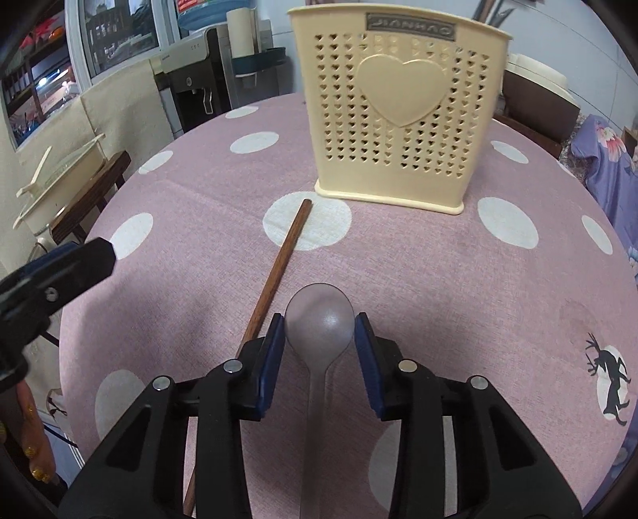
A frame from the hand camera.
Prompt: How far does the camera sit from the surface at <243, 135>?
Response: 32.9 centimeters

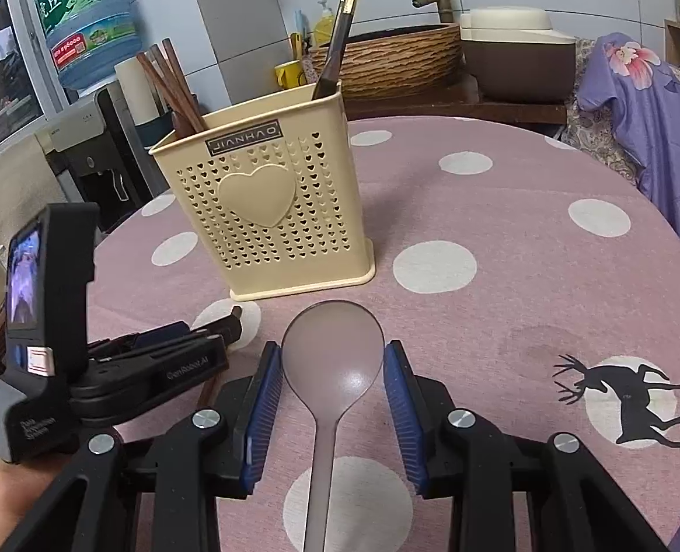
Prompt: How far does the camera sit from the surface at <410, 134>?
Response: 53.7 centimeters

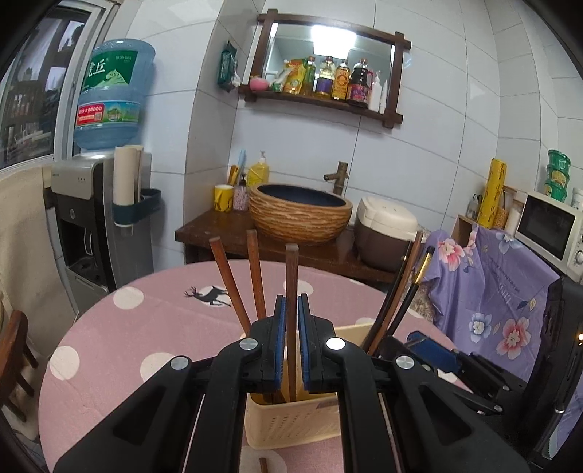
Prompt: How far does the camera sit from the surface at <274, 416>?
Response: 12.3 centimeters

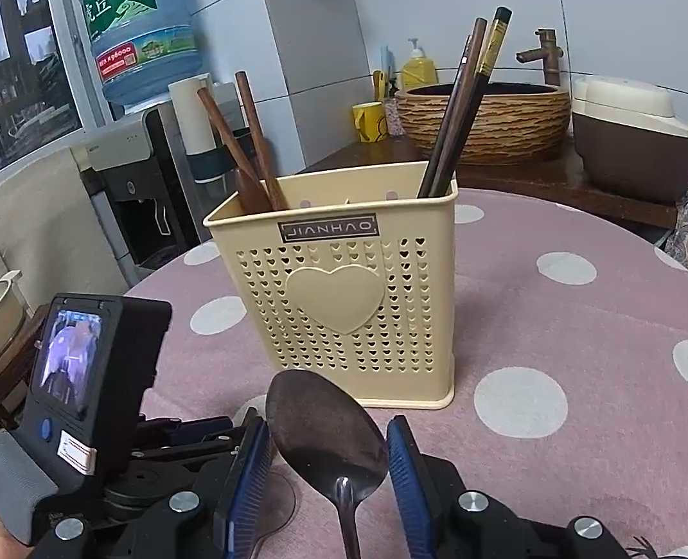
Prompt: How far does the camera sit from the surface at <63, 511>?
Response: 10.0 centimeters

